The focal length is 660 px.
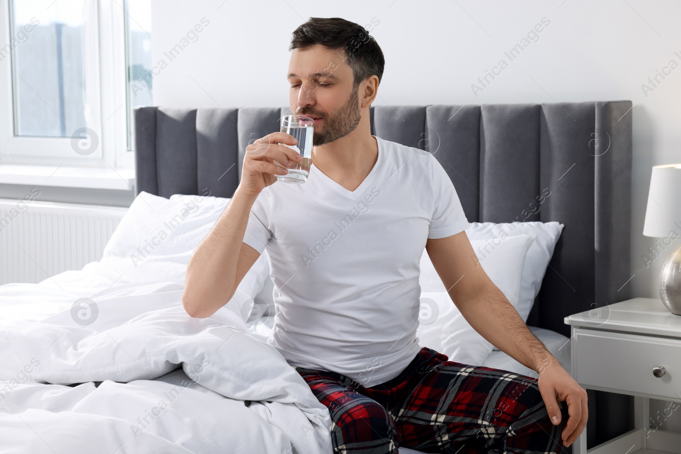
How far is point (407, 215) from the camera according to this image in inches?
53.4

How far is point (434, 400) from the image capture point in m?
1.25

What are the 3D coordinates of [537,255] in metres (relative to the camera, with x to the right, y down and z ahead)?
(0.58, 0.08, 1.92)

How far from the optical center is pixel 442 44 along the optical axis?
7.27ft

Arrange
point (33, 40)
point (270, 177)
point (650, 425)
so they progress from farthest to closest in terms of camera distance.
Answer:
point (33, 40) > point (650, 425) > point (270, 177)

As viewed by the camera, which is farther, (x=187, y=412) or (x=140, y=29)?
(x=140, y=29)

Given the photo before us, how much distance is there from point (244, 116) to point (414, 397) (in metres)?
1.54

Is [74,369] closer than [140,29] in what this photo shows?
Yes

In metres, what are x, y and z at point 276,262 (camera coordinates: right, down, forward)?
(-0.13, 0.07, 1.34)

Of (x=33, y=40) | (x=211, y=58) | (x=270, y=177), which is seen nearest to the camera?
(x=270, y=177)

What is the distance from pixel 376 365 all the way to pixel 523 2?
4.37 feet

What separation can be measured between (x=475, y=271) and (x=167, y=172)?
5.58 ft

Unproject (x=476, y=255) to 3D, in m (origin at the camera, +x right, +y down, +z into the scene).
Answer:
(0.39, 0.08, 1.86)

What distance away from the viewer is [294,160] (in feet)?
3.76

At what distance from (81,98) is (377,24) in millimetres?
1864

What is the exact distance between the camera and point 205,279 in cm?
123

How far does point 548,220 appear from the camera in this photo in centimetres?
200

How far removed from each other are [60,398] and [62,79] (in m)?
2.80

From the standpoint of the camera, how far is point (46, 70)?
138 inches

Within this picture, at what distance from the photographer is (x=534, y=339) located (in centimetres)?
128

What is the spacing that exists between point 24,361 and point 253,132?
140cm

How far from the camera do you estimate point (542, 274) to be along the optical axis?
194cm

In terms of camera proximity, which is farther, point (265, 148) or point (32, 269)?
point (32, 269)
